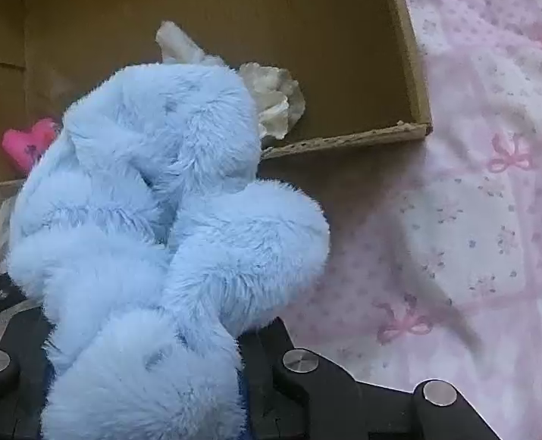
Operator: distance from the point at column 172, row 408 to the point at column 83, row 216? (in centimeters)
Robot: About 4.3 cm.
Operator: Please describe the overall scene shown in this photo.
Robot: A fluffy, light blue plush item is at the black gripper, in front of an open cardboard box. The box contains crumpled pale material, and a bright pink object is visible at the left. Beneath them is a pale pink fabric patterned with bows and small flowers.
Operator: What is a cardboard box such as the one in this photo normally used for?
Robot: It is normally used for storing or transporting items.
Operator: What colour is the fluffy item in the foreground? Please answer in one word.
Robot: Blue
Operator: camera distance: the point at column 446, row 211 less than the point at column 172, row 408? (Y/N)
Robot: N.
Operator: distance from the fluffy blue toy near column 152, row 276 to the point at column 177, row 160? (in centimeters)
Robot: About 2.5 cm.
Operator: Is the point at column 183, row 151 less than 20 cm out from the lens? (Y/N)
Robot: Y.
